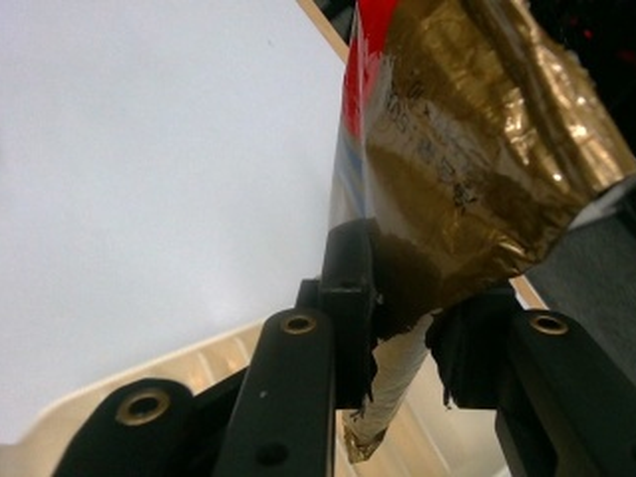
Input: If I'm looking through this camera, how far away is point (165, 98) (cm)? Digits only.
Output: 44.0
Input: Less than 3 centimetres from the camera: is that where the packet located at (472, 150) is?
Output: no
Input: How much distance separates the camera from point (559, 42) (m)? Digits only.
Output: 1.555
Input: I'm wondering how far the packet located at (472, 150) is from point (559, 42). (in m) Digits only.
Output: 1.888
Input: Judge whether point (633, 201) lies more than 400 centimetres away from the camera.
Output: no
